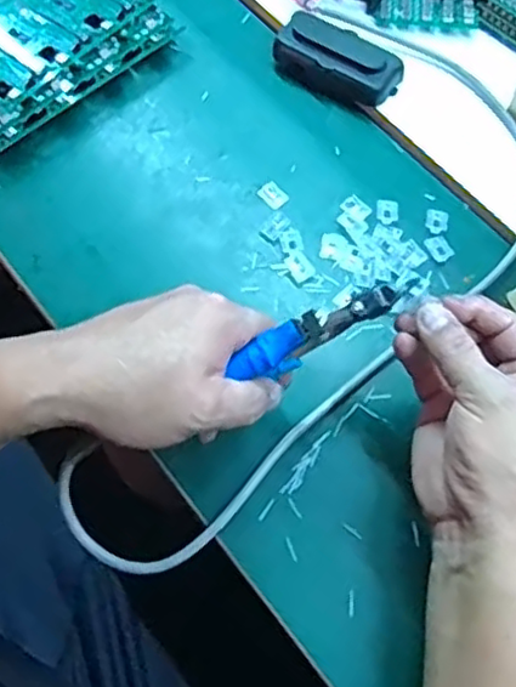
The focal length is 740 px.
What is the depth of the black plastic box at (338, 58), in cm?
61.5
